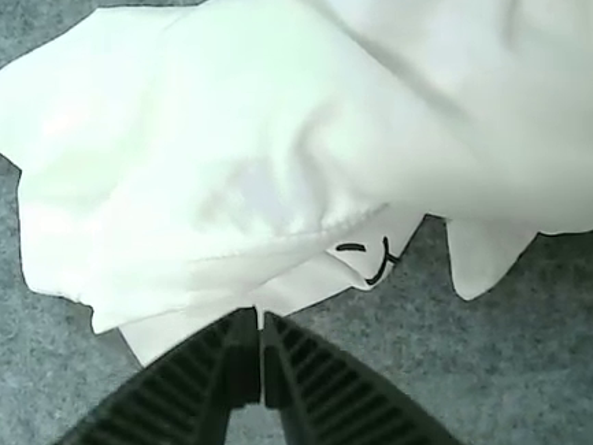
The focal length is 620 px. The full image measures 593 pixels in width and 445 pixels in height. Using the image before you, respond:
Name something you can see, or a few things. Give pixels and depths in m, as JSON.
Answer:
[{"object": "white shirt", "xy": [310, 123], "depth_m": 0.175}]

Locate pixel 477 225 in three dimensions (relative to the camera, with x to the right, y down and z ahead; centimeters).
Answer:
(6.0, 0.1, 20.4)

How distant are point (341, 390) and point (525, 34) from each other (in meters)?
0.12

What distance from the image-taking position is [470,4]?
178 millimetres

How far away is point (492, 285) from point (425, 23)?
0.09 m

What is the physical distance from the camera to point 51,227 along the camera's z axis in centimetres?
22.9

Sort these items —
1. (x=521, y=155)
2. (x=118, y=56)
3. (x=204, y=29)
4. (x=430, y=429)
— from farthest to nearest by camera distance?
(x=118, y=56) → (x=204, y=29) → (x=521, y=155) → (x=430, y=429)

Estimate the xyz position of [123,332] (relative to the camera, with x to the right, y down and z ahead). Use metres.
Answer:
(-0.062, 0.039, 0.221)

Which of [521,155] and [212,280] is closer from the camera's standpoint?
[521,155]

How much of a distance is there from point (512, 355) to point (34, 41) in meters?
0.22

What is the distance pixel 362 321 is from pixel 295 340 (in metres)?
0.10

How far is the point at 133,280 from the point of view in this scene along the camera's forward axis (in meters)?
0.21

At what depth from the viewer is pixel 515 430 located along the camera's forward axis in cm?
21.2

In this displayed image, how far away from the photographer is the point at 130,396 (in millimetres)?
102

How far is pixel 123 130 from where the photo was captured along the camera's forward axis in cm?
21.7

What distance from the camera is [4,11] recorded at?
25.8cm

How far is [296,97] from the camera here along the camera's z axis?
0.580ft

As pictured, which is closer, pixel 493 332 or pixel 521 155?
pixel 521 155
